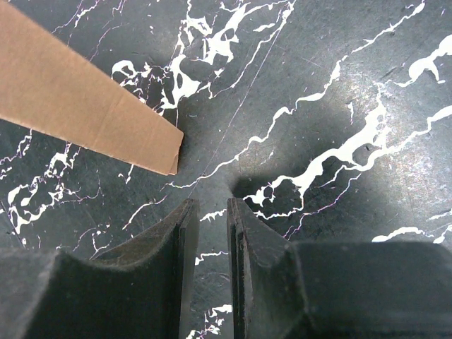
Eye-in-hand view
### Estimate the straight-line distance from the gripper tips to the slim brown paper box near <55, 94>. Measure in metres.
0.086 metres.

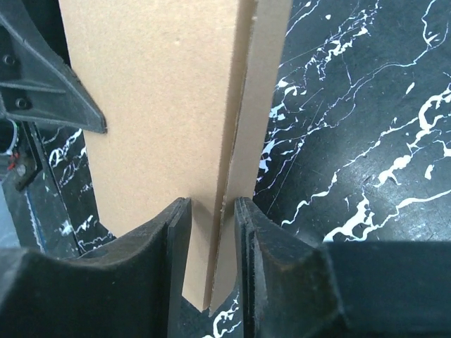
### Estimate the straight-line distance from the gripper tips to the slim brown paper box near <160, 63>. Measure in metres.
0.074 metres.

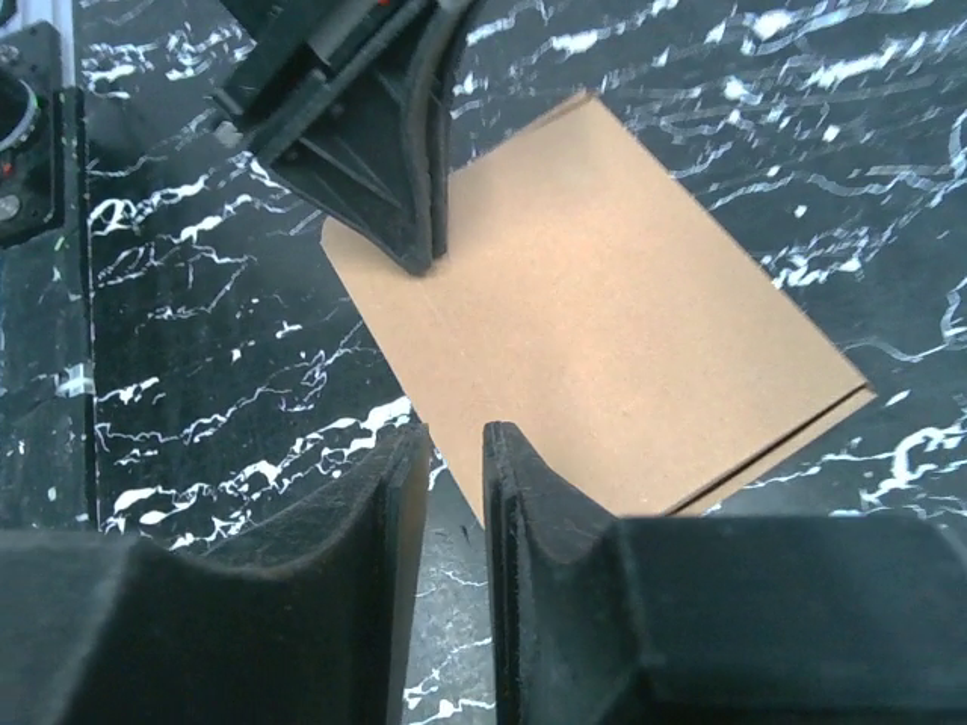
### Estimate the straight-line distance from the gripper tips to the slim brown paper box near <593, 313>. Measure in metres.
0.140 metres.

